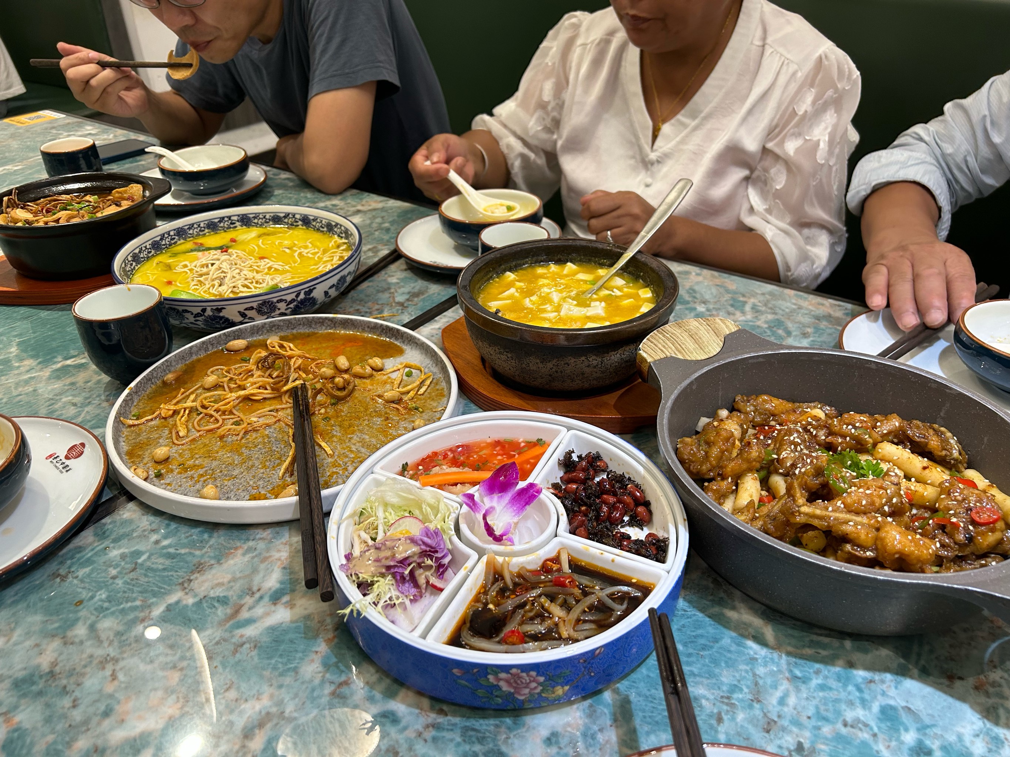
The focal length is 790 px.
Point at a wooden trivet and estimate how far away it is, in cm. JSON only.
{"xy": [586, 407], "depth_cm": 67.2}
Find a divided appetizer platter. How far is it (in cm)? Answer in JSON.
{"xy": [527, 577], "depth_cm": 50.1}
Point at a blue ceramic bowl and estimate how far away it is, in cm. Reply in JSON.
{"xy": [259, 300], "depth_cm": 76.5}
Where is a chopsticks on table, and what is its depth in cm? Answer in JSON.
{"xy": [309, 499], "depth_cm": 55.0}
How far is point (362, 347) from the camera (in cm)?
76.6
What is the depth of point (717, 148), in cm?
105.7
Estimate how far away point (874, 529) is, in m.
0.474
